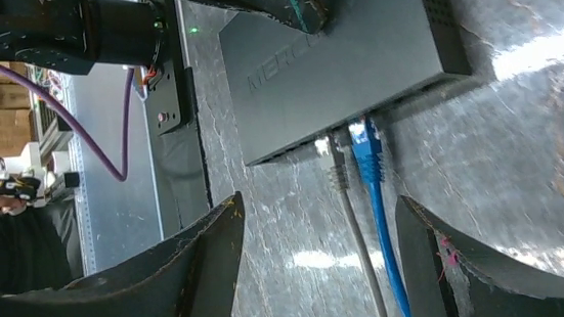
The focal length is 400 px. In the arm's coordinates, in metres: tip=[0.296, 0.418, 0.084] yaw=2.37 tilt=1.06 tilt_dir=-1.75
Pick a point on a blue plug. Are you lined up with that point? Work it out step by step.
Blue plug: pixel (365, 150)
Spot straight below the gripper: (423, 186)
Error right in the picture ≈ -0.024 m
Error up in the picture ≈ 0.017 m
Picture right, in the arm's axes = (cos(yaw), sin(yaw)) = (cos(2.37), sin(2.37)) = (-0.717, 0.697)
Picture up, in the arm's axes = (-sin(yaw), cos(yaw)) = (-0.697, -0.717)
Move = error right × picture right + error up × picture up = -0.024 × (-0.717, 0.697) + 0.017 × (-0.697, -0.717) = (0.005, -0.029) m
New position = tip + move = (0.296, 0.418) + (0.005, -0.029) = (0.301, 0.389) m
Distance to move = √(0.005² + (-0.029)²) = 0.029 m
Lined up (within 0.02 m)? 0.029 ≥ 0.02, so no
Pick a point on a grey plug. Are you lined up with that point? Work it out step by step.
Grey plug: pixel (337, 165)
Spot straight below the gripper: (423, 186)
Error right in the picture ≈ -0.046 m
Error up in the picture ≈ 0.008 m
Picture right, in the arm's axes = (cos(yaw), sin(yaw)) = (cos(2.37), sin(2.37)) = (-0.717, 0.697)
Picture up, in the arm's axes = (-sin(yaw), cos(yaw)) = (-0.697, -0.717)
Move = error right × picture right + error up × picture up = -0.046 × (-0.717, 0.697) + 0.008 × (-0.697, -0.717) = (0.027, -0.038) m
New position = tip + move = (0.296, 0.418) + (0.027, -0.038) = (0.323, 0.380) m
Distance to move = √(0.027² + (-0.038)²) = 0.047 m
Lined up (within 0.02 m)? 0.047 ≥ 0.02, so no
